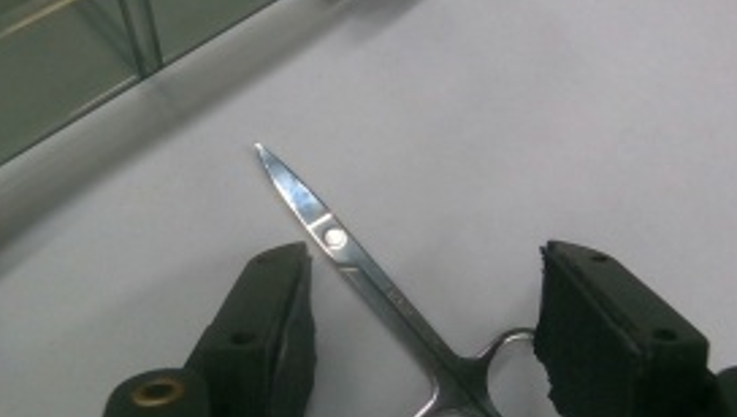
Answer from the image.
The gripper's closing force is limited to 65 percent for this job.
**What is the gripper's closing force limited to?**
The gripper's closing force is limited to 65 percent.

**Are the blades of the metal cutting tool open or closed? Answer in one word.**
Closed

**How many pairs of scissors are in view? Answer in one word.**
One

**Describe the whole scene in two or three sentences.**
A pair of shiny metal scissors lies diagonally on a plain pale surface, with its blades together. Two black gripper fingers reach in from the bottom of the view, one on either side of the scissors. A greenish, glass-like panel with a dark edge can be seen in the upper left corner.

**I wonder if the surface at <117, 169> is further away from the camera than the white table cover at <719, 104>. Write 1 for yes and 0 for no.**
0

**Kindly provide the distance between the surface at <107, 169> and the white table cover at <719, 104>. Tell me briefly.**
My estimate is 0.149 meters.

